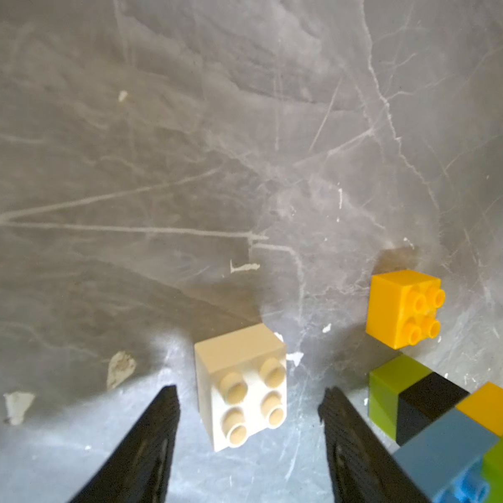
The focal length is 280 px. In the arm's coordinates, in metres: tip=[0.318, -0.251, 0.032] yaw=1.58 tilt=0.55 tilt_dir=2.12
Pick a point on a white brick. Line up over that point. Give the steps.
White brick: at (242, 387)
Going straight down, the gripper lands at: (240, 395)
Gap right in the picture ≈ 0.002 m
Gap up in the picture ≈ 0.002 m
Picture right, in the arm's axes = (cos(yaw), sin(yaw)) = (cos(1.58), sin(1.58)) = (-0.009, 1.000)
Picture up, in the arm's axes = (-sin(yaw), cos(yaw)) = (-1.000, -0.009)
Move = gap right × picture right + gap up × picture up = 0.002 × (-0.009, 1.000) + 0.002 × (-1.000, -0.009) = (-0.002, 0.002) m
New position = tip + move = (0.318, -0.251) + (-0.002, 0.002) = (0.316, -0.249) m
Length of the move = √((-0.002)² + 0.002²) = 0.003 m
Lined up already (within 0.02 m)? 0.003 < 0.02, so yes
